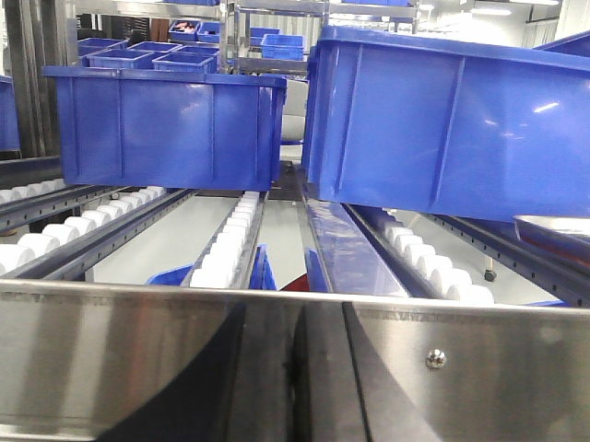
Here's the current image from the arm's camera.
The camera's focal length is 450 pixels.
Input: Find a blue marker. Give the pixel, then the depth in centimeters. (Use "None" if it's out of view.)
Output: None
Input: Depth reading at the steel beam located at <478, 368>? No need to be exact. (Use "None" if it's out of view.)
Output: 20 centimetres
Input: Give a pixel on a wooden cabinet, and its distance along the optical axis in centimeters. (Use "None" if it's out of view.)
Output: None
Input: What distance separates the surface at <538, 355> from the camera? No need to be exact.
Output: 20 centimetres
